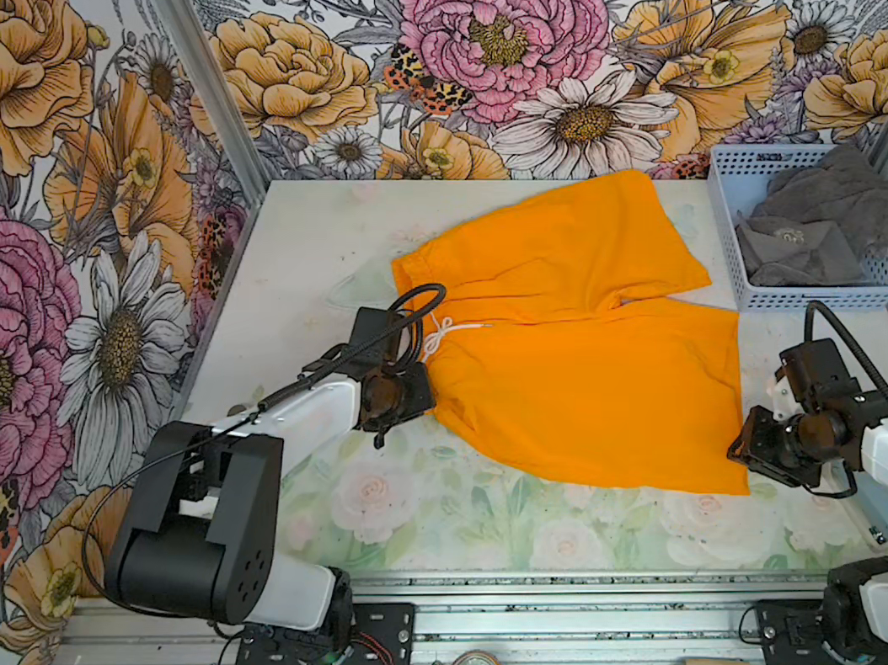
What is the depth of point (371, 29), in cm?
102.2
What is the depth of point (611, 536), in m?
0.833
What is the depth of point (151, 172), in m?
0.940
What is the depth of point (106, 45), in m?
0.839
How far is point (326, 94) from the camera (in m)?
1.117
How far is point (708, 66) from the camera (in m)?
1.079
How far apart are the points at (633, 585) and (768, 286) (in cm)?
47.6
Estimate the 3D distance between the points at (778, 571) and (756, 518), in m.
0.065
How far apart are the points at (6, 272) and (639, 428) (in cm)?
77.7
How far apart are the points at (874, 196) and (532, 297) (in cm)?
59.6
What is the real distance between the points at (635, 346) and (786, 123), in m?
0.517
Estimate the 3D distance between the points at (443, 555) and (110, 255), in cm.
58.7
